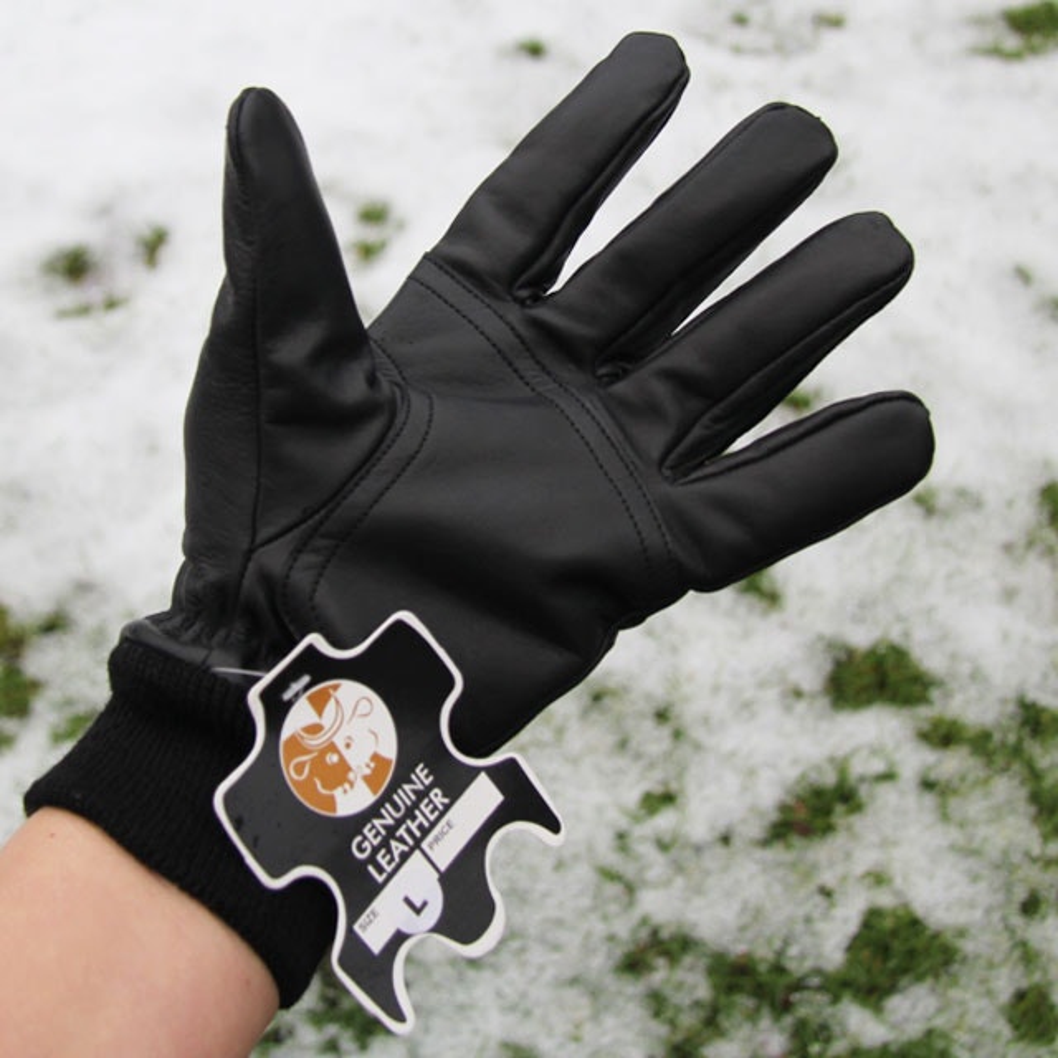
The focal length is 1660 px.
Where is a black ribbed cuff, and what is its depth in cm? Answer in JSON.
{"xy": [174, 804], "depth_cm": 39.8}
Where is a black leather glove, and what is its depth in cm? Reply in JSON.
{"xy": [508, 419], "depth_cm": 43.8}
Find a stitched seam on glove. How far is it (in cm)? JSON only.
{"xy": [562, 410], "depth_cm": 44.3}
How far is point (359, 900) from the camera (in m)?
0.39
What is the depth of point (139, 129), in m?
0.61
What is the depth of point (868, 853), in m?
0.52
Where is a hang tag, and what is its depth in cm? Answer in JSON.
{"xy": [379, 804], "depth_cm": 39.0}
